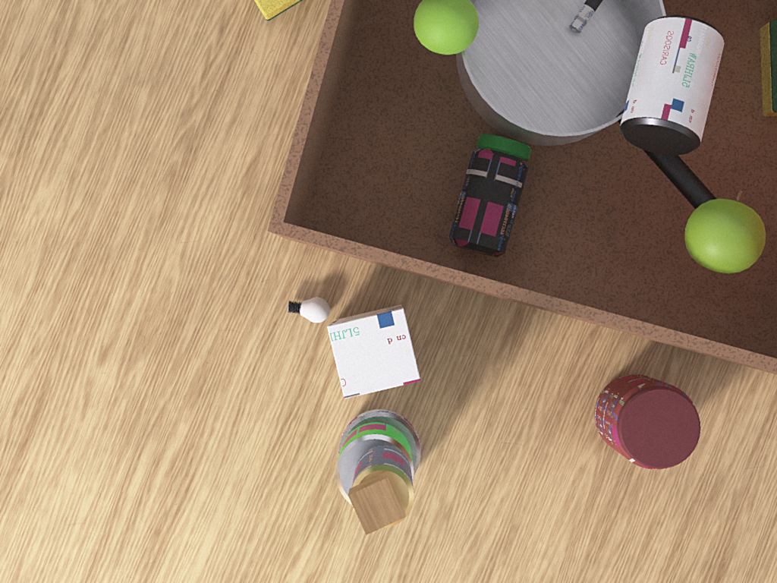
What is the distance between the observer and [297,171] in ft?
3.69

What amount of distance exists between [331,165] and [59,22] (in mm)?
323

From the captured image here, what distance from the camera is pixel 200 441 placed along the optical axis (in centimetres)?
134.8

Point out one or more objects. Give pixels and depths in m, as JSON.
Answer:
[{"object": "box", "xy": [373, 351], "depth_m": 1.158}, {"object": "bulb", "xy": [310, 309], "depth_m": 1.321}]

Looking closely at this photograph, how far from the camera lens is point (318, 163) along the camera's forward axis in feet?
4.38

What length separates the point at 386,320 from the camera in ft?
3.80

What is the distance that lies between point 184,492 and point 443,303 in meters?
0.34

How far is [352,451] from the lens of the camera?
1.20 metres

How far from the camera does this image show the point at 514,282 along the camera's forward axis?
1.34 meters

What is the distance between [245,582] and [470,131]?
531mm

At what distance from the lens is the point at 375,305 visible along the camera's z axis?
1.35 meters

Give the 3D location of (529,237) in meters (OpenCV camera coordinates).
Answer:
(0.148, -0.057, 1.343)

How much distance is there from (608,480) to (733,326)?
0.682 feet

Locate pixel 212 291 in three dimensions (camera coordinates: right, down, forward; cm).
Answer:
(-18.5, 0.0, 134.6)

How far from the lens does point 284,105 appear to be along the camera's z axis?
1.34 m
